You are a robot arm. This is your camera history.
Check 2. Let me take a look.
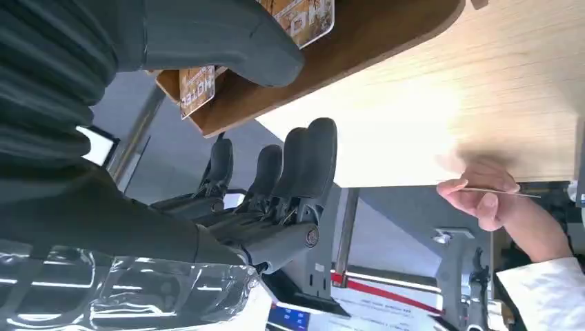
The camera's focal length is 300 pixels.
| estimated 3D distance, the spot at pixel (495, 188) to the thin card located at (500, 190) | 0.7cm |
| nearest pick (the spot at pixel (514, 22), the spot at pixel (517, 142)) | the spot at pixel (514, 22) |
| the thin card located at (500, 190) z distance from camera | 38.4cm |
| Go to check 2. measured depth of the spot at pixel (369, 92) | 34.8cm |
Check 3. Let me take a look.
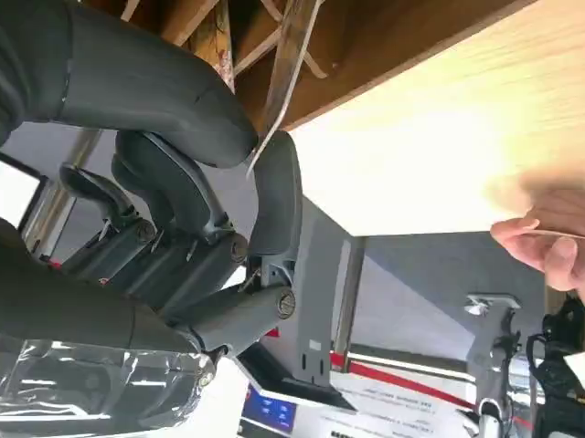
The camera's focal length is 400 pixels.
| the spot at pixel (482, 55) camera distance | 28.7cm |
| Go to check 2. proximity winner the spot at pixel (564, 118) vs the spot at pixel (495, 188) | the spot at pixel (564, 118) |
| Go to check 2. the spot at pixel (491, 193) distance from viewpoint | 38.5cm |
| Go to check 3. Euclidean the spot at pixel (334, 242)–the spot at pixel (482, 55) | 126.1cm |
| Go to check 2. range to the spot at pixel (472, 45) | 25.7cm |
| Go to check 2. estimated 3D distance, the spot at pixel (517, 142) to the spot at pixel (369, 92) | 20.1cm |
